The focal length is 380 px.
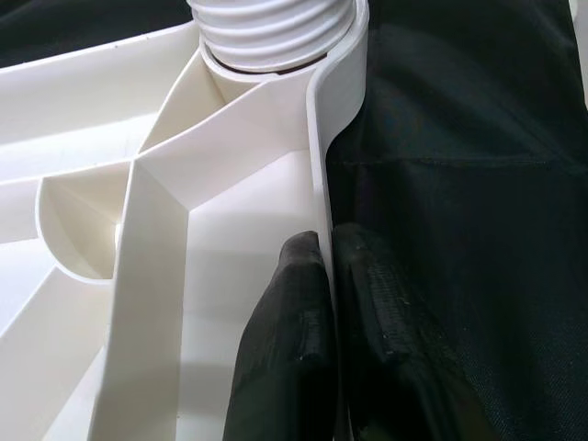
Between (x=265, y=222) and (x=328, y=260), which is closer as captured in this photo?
(x=328, y=260)

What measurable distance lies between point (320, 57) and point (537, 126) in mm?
82

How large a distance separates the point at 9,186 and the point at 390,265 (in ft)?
0.508

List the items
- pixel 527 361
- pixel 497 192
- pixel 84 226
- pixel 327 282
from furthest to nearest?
1. pixel 84 226
2. pixel 497 192
3. pixel 527 361
4. pixel 327 282

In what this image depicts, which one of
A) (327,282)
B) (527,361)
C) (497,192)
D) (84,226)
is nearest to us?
(327,282)

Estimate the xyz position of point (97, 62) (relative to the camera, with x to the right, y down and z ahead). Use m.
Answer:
(-0.090, -0.071, 0.166)

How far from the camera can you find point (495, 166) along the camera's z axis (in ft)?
0.426

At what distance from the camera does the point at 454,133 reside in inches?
5.54

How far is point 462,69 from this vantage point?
0.154 m

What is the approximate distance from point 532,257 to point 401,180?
0.048 metres

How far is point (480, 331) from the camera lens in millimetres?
108

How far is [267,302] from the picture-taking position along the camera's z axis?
68 millimetres

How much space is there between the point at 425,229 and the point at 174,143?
9.3 centimetres

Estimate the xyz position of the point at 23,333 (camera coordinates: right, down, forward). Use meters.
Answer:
(-0.093, 0.038, 0.126)

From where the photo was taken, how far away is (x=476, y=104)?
14.4 centimetres

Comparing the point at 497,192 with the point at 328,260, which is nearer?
the point at 328,260

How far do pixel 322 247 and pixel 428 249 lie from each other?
5.3 cm

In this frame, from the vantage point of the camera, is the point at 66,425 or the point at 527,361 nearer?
the point at 527,361

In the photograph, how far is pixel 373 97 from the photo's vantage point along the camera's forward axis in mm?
158

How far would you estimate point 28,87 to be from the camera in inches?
7.16

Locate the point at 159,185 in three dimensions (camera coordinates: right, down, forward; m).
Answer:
(-0.054, -0.014, 0.146)

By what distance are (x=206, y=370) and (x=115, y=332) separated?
3.5 cm

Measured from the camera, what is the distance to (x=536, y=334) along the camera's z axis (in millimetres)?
103
